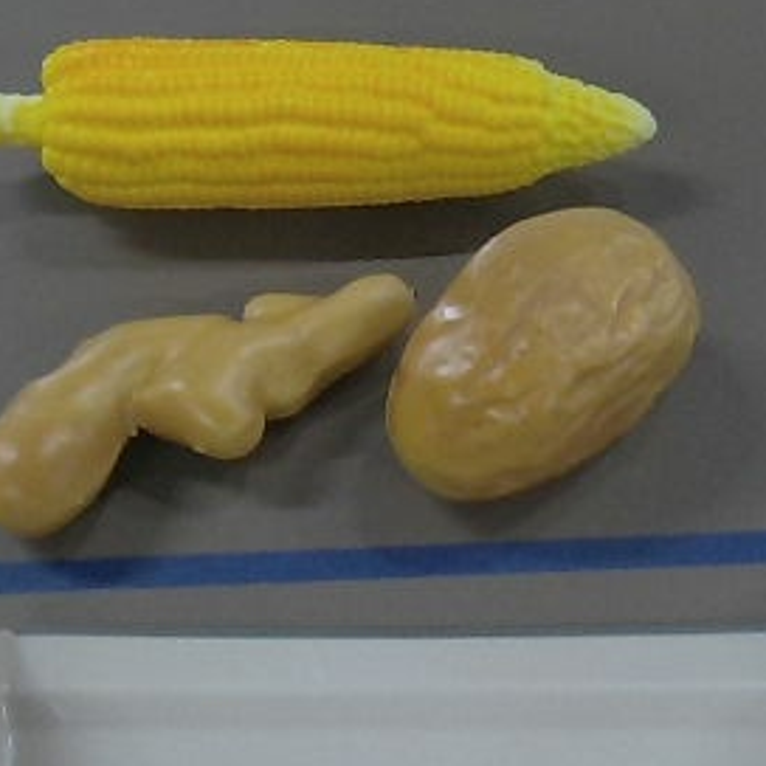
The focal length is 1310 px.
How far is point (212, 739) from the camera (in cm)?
33.8
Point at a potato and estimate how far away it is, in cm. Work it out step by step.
Pixel: (564, 330)
Endpoints: (416, 478), (657, 237)
Apparent span = √((657 − 416)² + (478 − 237)²) = 341 px
True span ≈ 8.9 cm
Depth = focal length × true span / apparent span = 1310 × 8.9 / 341 = 34.2 cm
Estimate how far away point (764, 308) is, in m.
0.392
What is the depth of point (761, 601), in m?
0.352
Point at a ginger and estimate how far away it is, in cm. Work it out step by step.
Pixel: (201, 381)
Endpoints: (161, 320), (215, 457)
Apparent span = √((215 − 161)² + (457 − 320)²) = 147 px
True span ≈ 4.2 cm
Depth = focal length × true span / apparent span = 1310 × 4.2 / 147 = 37.4 cm
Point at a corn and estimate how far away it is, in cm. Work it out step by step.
Pixel: (170, 122)
Endpoints: (302, 43), (302, 206)
Apparent span = 206 − 43 = 163 px
True span ≈ 4.6 cm
Depth = focal length × true span / apparent span = 1310 × 4.6 / 163 = 37.0 cm
